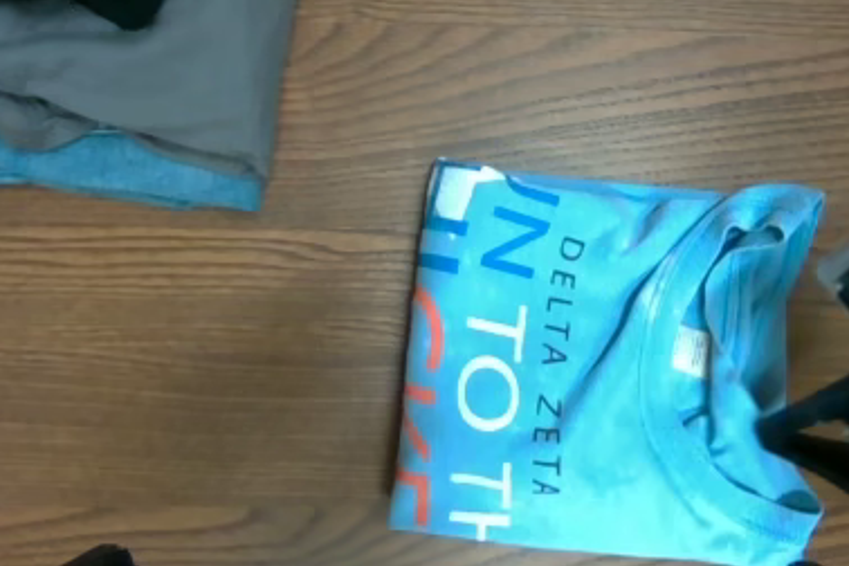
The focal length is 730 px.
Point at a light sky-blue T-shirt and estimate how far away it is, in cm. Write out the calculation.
Location: (596, 382)
Edge pixels: (410, 340), (784, 377)
Size in pixels = sqrt((784 - 410)^2 + (377 - 340)^2) = 376 px
Real size ≈ 21.3 cm
Distance from the camera = focal length * real size / size in pixels = 730 * 21.3 / 376 = 41.4 cm
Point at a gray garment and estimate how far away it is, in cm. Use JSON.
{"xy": [37, 66], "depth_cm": 34.1}
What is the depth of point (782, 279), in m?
0.41
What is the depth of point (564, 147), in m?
0.43
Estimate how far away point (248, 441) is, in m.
0.42
